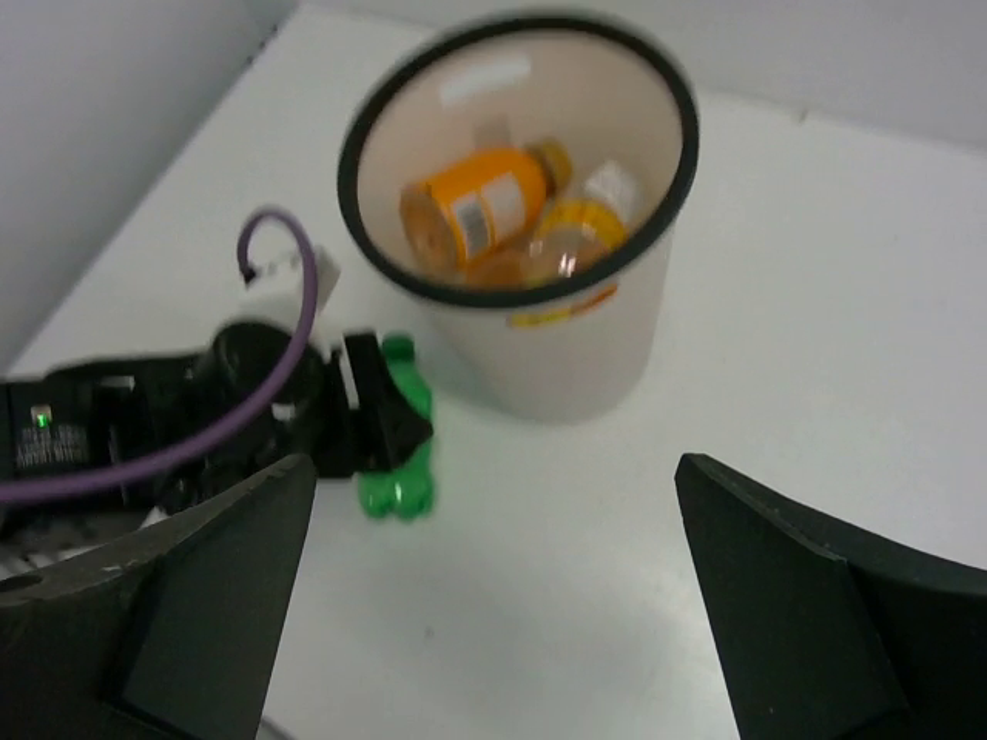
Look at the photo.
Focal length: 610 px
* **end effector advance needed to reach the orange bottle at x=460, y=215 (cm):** 23.4
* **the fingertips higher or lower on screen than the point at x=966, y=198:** lower
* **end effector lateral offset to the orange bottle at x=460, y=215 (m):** left 0.021
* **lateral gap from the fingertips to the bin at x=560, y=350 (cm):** right 3.8
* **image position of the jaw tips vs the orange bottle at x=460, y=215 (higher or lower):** lower
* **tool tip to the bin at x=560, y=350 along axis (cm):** 16.6
